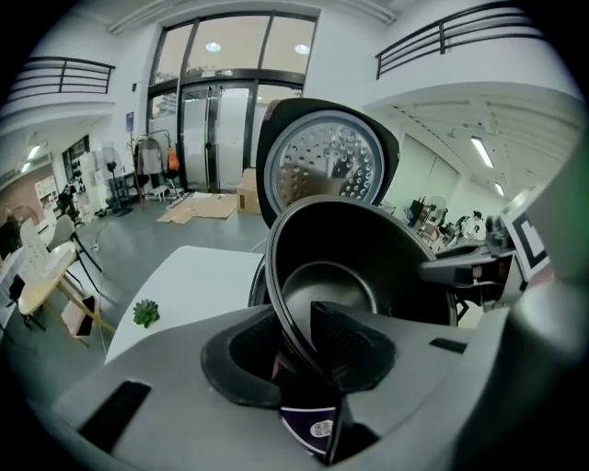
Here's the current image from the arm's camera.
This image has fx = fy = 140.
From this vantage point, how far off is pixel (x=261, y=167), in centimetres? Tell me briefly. Pixel (x=261, y=167) sits 19.6 centimetres from the camera.
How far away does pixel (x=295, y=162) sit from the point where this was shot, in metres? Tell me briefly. Measured from the camera, pixel (x=295, y=162) is 0.212 metres away.
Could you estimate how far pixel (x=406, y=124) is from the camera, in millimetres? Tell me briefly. Pixel (x=406, y=124) sits 2128 millimetres from the camera.
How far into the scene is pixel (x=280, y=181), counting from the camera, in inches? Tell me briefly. Pixel (x=280, y=181) is at a depth of 9.0 inches.
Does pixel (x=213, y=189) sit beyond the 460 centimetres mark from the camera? no
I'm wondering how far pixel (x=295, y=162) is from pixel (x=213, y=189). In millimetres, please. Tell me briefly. As the crow flies, pixel (x=213, y=189) to pixel (x=295, y=162) is 3395 millimetres.
